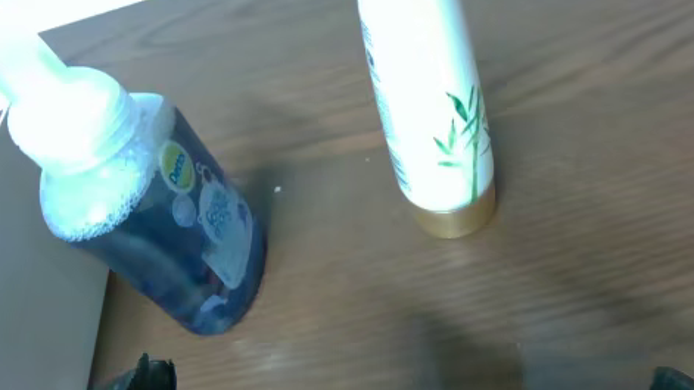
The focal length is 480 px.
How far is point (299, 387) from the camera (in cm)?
22.2
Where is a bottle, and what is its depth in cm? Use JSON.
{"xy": [420, 61], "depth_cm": 17.2}
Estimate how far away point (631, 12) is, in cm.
33.2
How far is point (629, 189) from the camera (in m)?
0.247
